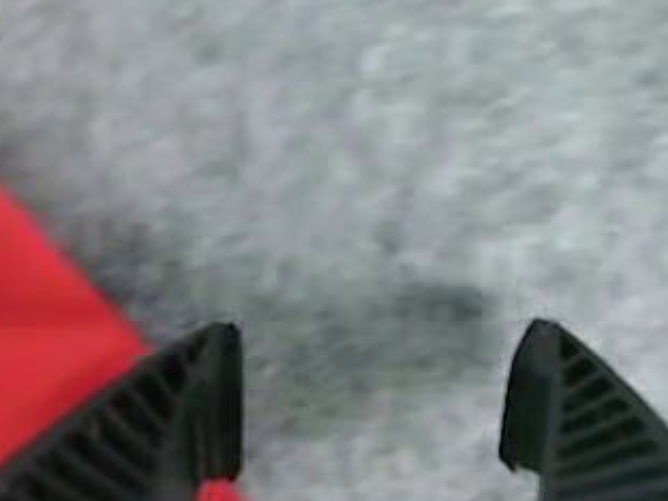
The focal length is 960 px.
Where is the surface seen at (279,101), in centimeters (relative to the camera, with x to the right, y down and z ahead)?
(-0.7, -2.0, 13.1)

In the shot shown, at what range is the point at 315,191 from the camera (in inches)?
5.23

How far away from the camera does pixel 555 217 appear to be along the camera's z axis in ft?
0.42

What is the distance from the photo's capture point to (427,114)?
0.13m

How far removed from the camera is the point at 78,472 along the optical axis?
0.327 ft

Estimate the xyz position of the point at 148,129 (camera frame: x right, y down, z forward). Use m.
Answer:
(-0.026, -0.017, 0.135)

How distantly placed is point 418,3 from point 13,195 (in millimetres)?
64

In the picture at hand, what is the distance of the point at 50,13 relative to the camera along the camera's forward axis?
13.5cm

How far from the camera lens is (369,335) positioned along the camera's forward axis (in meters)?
0.14

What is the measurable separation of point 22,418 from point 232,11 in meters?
0.07

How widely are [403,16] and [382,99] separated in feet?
0.04

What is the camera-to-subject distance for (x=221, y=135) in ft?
0.44

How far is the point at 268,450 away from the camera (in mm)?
141

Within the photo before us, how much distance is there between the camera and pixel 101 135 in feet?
0.45

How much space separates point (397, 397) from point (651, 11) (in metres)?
0.06

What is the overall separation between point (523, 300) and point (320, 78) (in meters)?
0.04

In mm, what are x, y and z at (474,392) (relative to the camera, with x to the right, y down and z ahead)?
(20, 20, 136)
